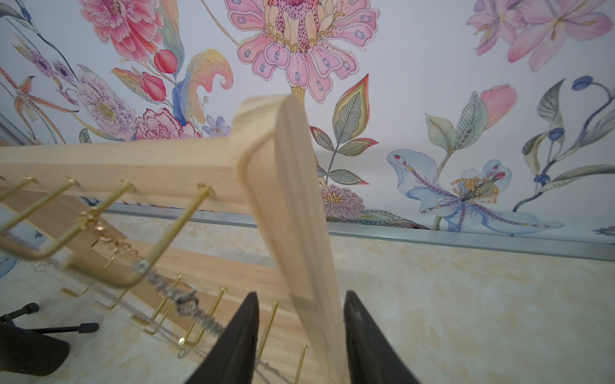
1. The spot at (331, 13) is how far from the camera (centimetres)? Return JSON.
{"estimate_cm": 20.1}
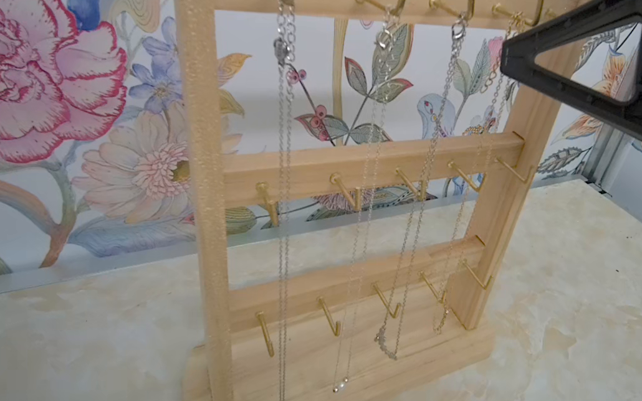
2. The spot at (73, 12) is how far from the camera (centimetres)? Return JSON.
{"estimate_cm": 33.9}
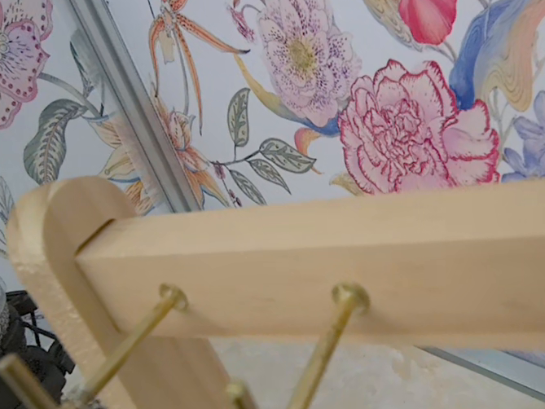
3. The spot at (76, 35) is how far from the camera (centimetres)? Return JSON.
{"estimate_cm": 71.1}
